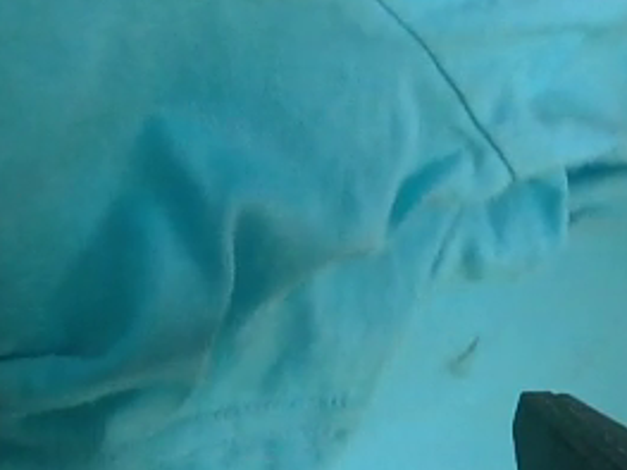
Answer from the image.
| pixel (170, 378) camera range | 15.8 centimetres |
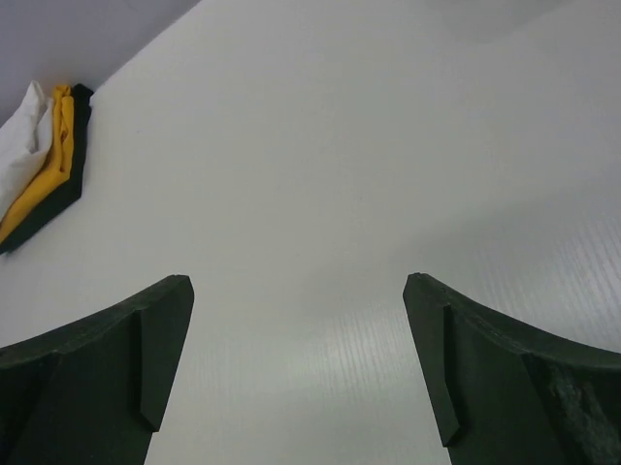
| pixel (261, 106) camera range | 41.3 centimetres |
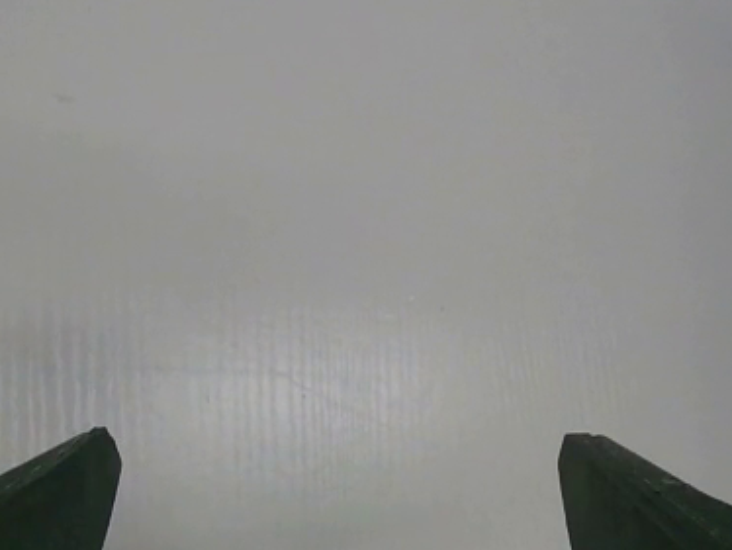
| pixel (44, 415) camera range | 22.5 centimetres |
